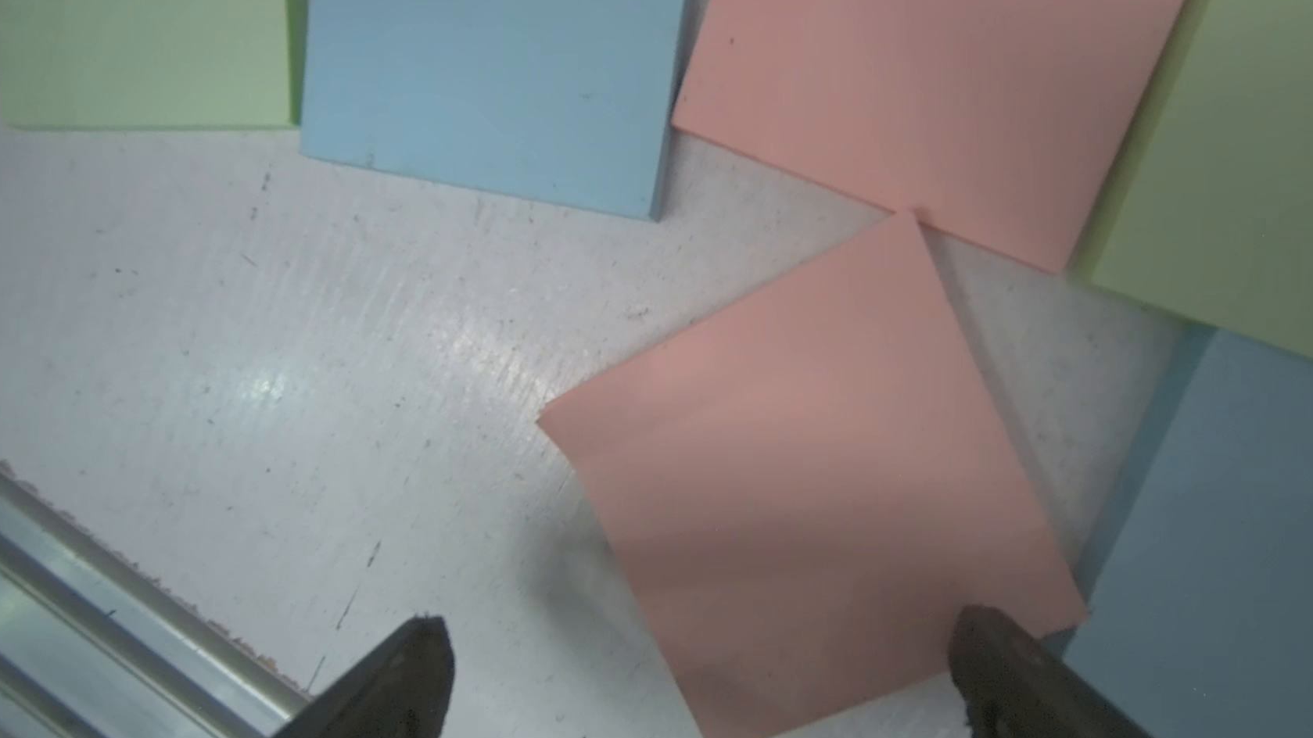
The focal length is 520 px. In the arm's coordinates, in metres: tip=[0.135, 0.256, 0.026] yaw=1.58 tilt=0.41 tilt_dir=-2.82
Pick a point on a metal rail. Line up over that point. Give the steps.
Metal rail: pixel (38, 574)
Spot straight below the gripper: (686, 587)
Error right in the image ≈ -0.169 m
Error up in the image ≈ -0.013 m, ignoring height (the point only appears above the landing spot because of the viewpoint)
Image right, in the arm's axes = (cos(yaw), sin(yaw)) = (cos(1.58), sin(1.58)) = (-0.009, 1.000)
Image up, in the arm's axes = (-sin(yaw), cos(yaw)) = (-1.000, -0.009)
Move = error right × image right + error up × image up = -0.169 × (-0.009, 1.000) + (-0.013) × (-1.000, -0.009) = (0.015, -0.169) m
New position = tip + move = (0.135, 0.256) + (0.015, -0.169) = (0.150, 0.087) m
Distance to move = √(0.015² + (-0.169)²) = 0.170 m
Lined up before moving (within 0.02 m)? 0.170 ≥ 0.02, so no
